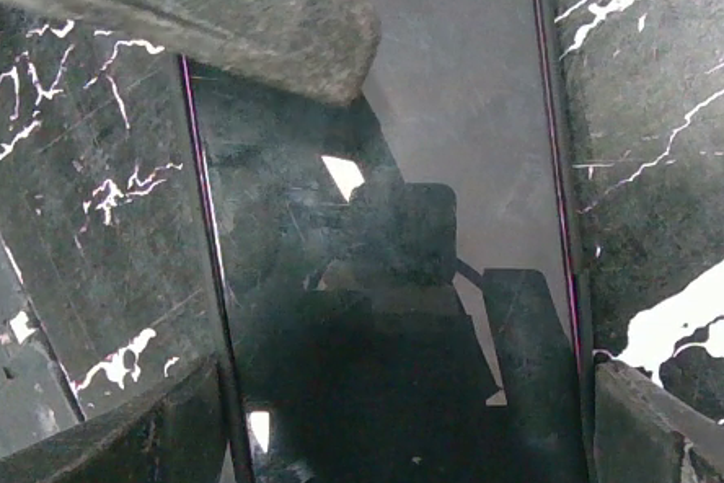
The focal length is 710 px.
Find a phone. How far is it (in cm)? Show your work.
Position in the image: (408, 363)
Endpoints: (217, 275), (569, 231)
Size in the image = sqrt((569 - 217)^2 + (275 - 231)^2) = 355 px
True size: about 7.1 cm
Distance from the camera = focal length * true size / size in the image = 710 * 7.1 / 355 = 14.2 cm
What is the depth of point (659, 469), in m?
0.101
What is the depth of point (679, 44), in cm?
13.8
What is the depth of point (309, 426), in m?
0.143
